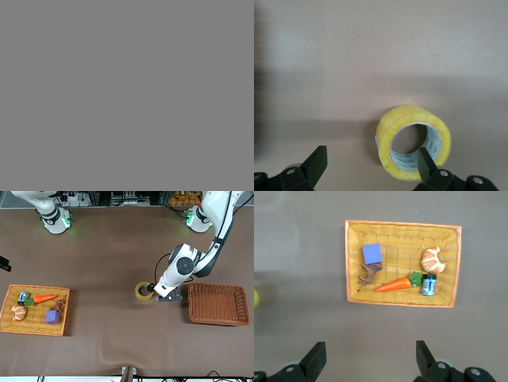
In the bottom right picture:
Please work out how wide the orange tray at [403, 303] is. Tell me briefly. The orange tray at [403, 303] measures 28.1 centimeters across.
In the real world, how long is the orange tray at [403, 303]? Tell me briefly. A ruler laid along the orange tray at [403, 303] would read about 39.6 centimeters.
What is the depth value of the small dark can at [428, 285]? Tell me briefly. The small dark can at [428, 285] has a depth from the camera of 56.2 centimeters.
